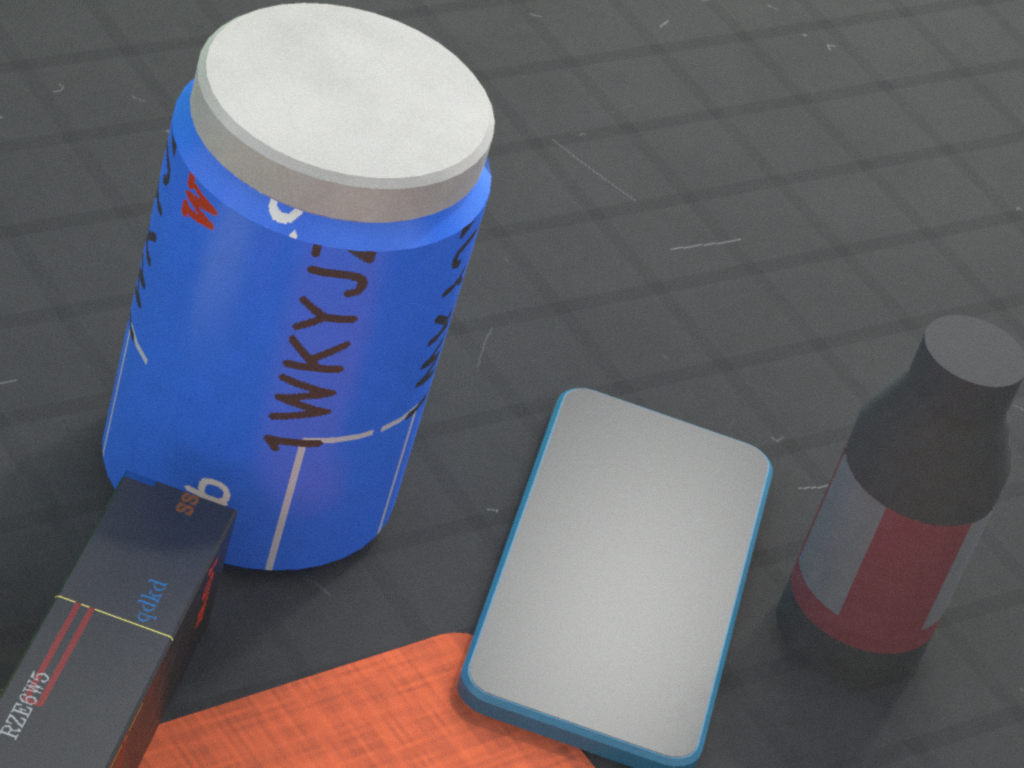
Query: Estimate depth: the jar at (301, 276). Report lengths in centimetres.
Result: 79.6 cm or so.
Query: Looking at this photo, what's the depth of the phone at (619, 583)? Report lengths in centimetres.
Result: It's about 89.3 cm away.
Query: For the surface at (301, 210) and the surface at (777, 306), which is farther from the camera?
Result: The surface at (777, 306), I'd say.
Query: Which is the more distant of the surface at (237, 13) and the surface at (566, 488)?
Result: That would be the surface at (237, 13).
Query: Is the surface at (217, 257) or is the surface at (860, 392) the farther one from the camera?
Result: The surface at (860, 392) sits farther back.
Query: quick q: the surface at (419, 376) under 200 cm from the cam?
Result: Yes
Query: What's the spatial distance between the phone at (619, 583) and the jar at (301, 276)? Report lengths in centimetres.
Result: I'd say 15.6 cm.
